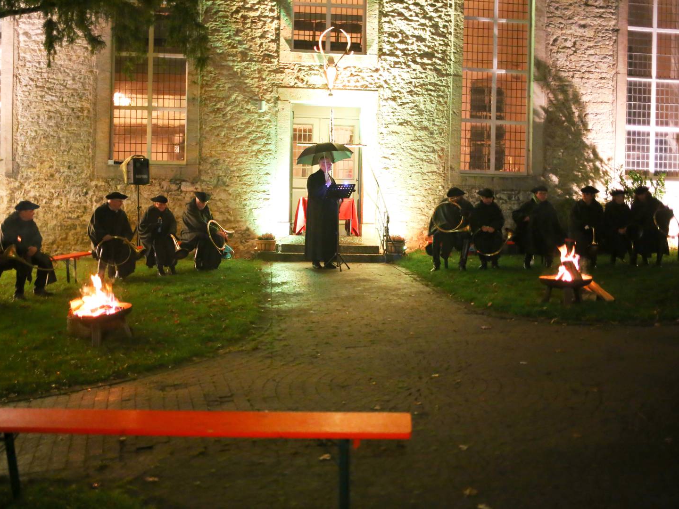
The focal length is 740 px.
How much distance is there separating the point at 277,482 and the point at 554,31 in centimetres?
1410

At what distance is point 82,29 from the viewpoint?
30.0ft

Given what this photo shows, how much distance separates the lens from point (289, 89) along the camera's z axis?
15.0 m

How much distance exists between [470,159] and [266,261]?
17.1 feet

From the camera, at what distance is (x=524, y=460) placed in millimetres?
4467

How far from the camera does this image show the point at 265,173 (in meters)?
15.1

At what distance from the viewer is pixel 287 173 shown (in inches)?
593

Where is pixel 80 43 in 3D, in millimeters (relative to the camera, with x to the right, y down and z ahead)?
(-5196, -4249, 14774)

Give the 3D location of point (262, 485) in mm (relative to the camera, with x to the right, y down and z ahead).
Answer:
(-433, 1298, 4140)

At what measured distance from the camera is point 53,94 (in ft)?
48.1

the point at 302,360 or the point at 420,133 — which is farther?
the point at 420,133

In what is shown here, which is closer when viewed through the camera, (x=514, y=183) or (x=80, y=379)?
(x=80, y=379)

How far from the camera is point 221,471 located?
4.35 m

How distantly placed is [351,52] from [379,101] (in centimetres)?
115

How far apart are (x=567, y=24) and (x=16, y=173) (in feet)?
39.0

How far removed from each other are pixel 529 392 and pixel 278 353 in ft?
8.39

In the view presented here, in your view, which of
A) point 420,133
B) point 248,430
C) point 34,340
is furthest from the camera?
point 420,133

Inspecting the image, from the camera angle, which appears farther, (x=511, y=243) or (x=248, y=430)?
(x=511, y=243)

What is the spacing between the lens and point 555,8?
52.2 ft

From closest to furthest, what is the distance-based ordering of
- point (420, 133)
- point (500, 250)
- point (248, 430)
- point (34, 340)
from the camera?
point (248, 430) → point (34, 340) → point (500, 250) → point (420, 133)

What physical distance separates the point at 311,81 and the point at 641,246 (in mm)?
7094

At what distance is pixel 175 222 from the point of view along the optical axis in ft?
40.7

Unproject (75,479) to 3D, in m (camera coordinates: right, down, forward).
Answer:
(-1.52, 1.29, 4.23)
